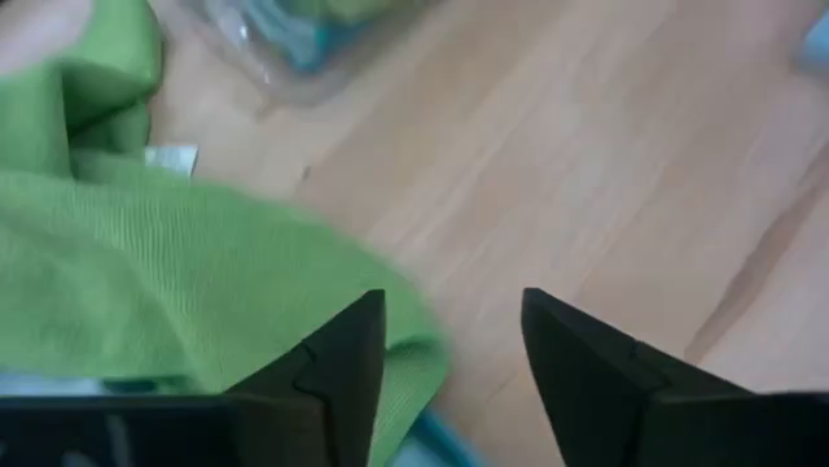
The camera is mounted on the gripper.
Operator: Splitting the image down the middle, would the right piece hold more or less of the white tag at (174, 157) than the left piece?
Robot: less
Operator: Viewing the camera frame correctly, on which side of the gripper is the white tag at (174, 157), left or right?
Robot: left
